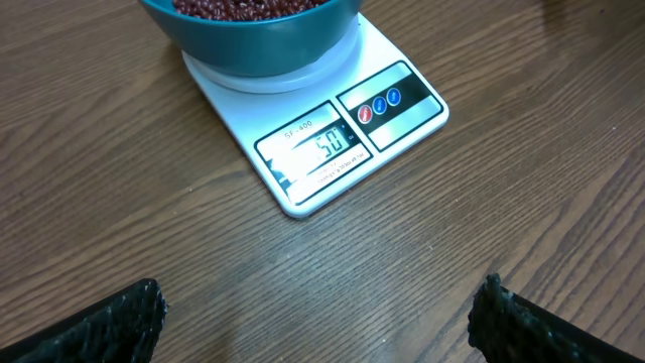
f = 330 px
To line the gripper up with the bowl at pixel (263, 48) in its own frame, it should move 3 cm left and 6 cm up.
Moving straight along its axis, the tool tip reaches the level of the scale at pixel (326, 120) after 17 cm.
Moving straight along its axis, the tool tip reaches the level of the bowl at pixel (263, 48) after 13 cm.
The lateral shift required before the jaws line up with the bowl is 3 cm left.
